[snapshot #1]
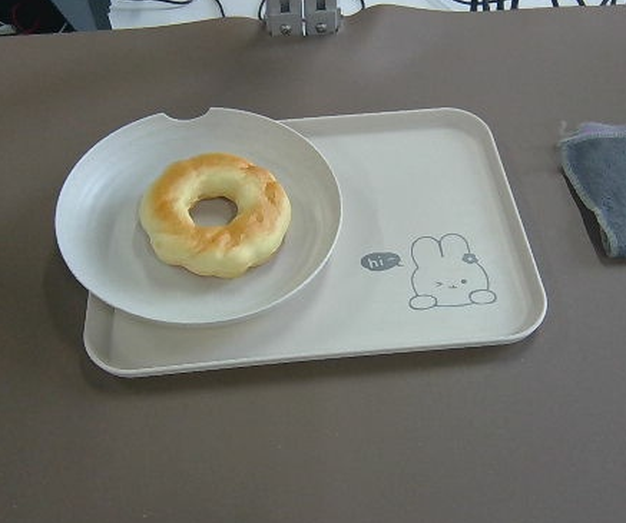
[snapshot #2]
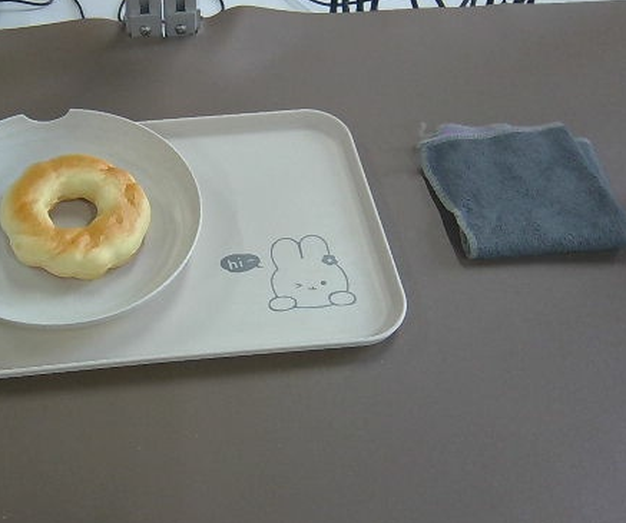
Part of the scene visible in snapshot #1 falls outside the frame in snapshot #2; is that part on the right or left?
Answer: left
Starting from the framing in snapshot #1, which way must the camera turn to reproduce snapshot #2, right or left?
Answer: right
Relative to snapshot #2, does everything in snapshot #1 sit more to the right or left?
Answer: right
